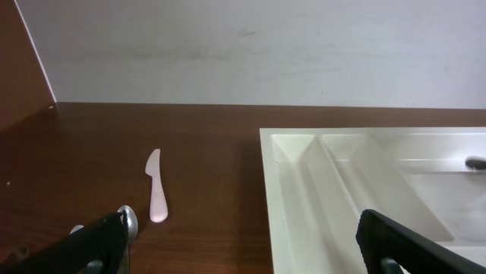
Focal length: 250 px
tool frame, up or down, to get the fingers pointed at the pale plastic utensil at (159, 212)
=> down
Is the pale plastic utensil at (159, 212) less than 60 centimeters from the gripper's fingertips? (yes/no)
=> yes
